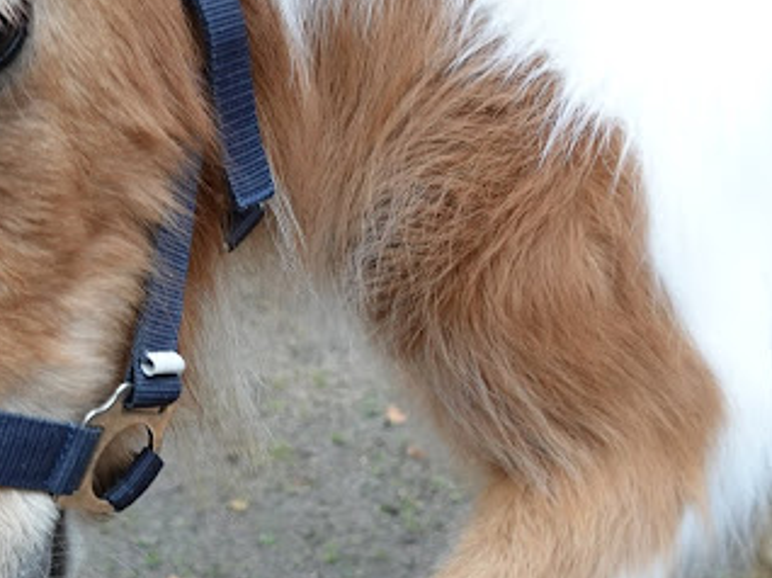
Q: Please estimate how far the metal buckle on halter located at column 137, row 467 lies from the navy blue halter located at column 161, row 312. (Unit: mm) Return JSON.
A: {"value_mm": 68}
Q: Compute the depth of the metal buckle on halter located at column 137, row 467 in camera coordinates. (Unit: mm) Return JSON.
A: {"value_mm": 715}
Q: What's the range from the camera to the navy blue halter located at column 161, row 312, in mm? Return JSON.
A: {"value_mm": 690}
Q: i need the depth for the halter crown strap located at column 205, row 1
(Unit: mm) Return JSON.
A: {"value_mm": 669}
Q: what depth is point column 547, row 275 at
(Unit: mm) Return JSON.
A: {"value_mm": 695}
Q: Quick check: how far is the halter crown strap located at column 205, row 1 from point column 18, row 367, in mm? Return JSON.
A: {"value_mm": 154}
